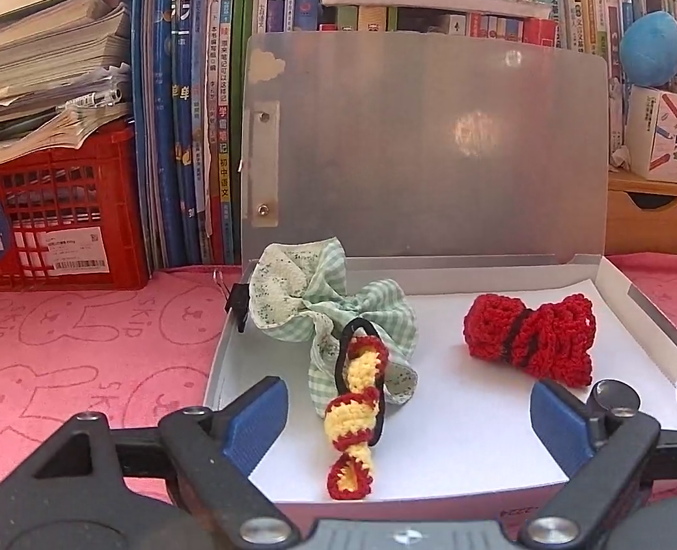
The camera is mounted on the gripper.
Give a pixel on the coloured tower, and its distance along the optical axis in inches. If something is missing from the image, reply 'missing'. missing
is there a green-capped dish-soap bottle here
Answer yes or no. no
Where in the image can you see a yellow-and-red crochet strip? If something is missing from the image, reply 'missing'. <356, 417>
